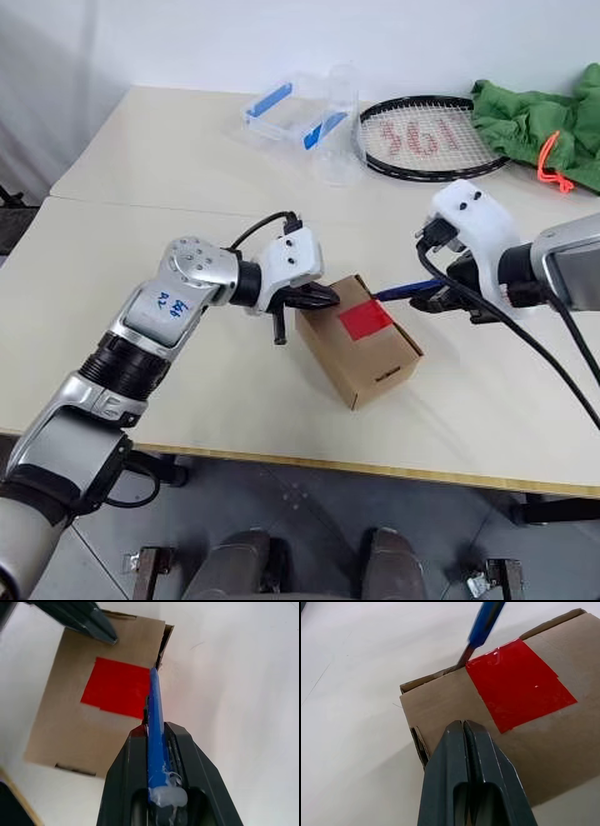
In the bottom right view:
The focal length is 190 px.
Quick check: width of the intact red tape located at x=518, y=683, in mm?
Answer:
45
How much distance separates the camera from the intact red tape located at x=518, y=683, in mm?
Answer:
109
